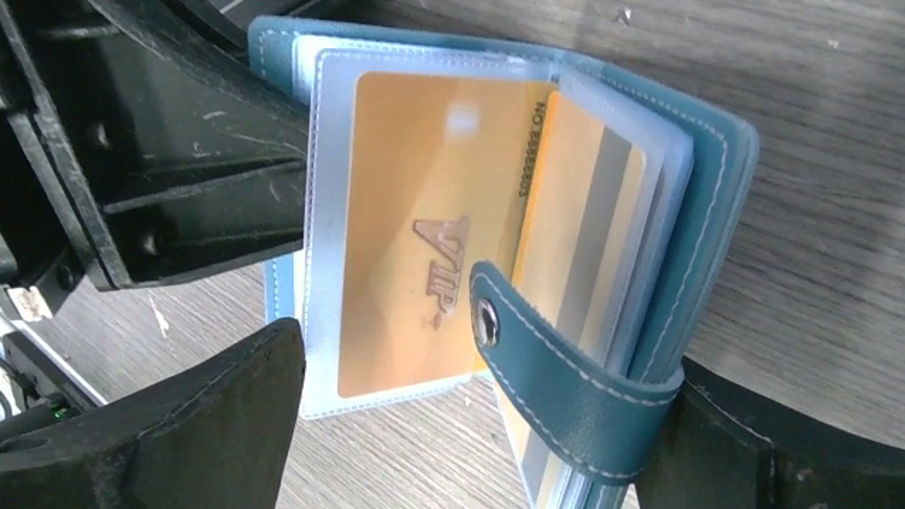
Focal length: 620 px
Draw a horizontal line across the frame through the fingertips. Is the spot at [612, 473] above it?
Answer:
no
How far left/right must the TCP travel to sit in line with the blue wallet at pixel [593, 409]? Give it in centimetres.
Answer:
right by 2.4 centimetres
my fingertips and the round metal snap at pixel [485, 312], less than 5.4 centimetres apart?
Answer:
yes
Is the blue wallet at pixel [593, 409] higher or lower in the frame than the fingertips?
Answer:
lower
